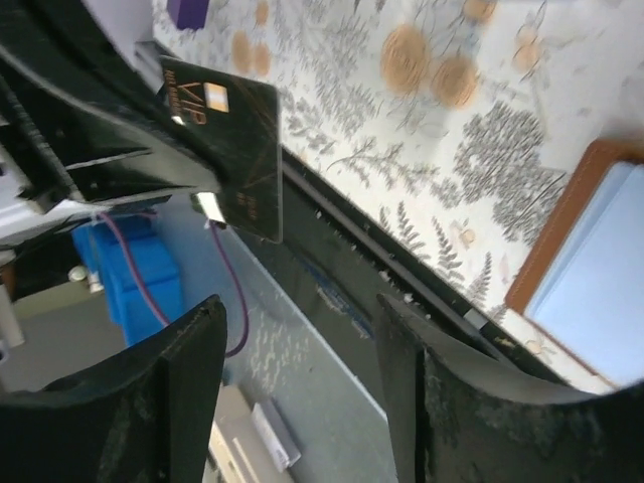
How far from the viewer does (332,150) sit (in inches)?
13.92

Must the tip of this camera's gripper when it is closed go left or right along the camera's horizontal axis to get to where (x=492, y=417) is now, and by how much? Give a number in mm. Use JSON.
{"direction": "right", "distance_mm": 30}

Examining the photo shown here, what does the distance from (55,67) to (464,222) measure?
0.748 ft

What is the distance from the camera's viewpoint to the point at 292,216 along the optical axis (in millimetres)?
427

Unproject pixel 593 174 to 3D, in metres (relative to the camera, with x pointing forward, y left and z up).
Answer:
(0.197, -0.120, 0.030)

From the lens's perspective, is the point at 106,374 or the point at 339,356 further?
the point at 339,356

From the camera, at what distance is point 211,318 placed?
0.122 metres

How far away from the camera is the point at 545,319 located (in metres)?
0.232

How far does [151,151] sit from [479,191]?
17.9cm

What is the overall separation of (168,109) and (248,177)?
0.049 m

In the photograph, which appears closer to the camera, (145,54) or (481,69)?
(481,69)

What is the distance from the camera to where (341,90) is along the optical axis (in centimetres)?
32.7

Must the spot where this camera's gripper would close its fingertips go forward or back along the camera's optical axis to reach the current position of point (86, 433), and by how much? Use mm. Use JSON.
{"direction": "back", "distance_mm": 96}

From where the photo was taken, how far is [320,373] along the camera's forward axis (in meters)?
0.459

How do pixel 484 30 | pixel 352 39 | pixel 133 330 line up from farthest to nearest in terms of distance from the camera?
pixel 133 330, pixel 352 39, pixel 484 30

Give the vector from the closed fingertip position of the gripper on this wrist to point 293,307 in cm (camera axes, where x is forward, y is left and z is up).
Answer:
(31.7, 2.3, -5.1)

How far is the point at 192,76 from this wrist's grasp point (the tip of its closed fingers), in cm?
9.6

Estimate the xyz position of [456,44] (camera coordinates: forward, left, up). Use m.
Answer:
(0.243, -0.074, 0.108)

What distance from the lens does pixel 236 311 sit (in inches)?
23.84

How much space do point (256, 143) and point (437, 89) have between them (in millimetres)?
136

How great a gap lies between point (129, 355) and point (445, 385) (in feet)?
0.209

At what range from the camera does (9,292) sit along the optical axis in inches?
30.89

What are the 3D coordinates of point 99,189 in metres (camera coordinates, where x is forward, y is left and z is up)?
(0.219, 0.115, 0.027)

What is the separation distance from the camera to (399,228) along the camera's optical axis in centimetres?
31.5

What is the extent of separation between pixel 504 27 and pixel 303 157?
0.203m

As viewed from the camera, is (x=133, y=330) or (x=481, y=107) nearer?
(x=481, y=107)

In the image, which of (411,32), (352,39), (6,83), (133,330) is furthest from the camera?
(133,330)
